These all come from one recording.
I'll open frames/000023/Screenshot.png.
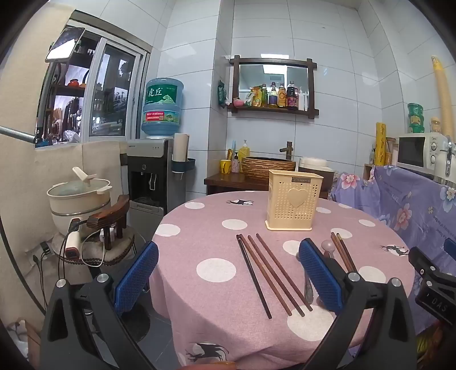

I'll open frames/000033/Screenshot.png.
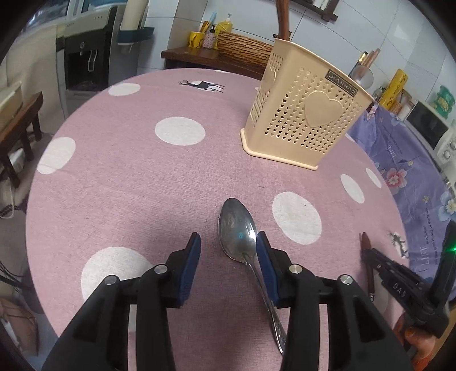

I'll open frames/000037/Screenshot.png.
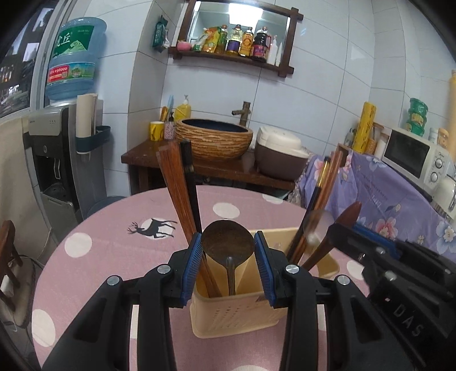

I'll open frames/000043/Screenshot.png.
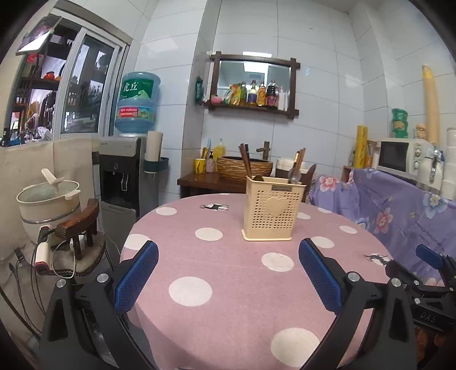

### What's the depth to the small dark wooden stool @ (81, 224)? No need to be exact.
357 millimeters

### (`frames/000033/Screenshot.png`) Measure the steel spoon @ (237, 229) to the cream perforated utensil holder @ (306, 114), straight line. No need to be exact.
155 millimeters

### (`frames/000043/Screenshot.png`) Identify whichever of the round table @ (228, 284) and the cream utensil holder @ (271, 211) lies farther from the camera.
The cream utensil holder

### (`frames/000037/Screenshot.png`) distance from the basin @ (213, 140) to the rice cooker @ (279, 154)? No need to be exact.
268 millimeters

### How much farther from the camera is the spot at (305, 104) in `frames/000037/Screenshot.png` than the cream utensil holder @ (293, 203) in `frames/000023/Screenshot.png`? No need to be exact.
551 millimeters

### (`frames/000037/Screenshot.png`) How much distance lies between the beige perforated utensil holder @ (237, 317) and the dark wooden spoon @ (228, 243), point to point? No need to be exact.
94 millimeters

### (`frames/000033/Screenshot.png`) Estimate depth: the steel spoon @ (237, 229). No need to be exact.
144 millimeters

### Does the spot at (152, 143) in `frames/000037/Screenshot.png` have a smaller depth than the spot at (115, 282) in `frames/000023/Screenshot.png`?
No

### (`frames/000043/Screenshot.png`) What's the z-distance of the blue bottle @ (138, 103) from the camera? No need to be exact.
823 millimeters

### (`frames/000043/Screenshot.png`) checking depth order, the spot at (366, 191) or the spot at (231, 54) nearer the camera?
The spot at (366, 191)

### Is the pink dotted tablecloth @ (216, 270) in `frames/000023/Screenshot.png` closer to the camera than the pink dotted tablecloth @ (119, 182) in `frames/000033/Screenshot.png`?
No

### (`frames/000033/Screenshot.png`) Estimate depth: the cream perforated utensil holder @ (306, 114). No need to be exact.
181 millimeters

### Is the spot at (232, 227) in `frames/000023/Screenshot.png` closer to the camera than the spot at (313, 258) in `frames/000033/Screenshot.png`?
No

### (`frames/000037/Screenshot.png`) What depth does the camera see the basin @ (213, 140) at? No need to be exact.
689 millimeters

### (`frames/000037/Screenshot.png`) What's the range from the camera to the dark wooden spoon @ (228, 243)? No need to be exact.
113 millimeters

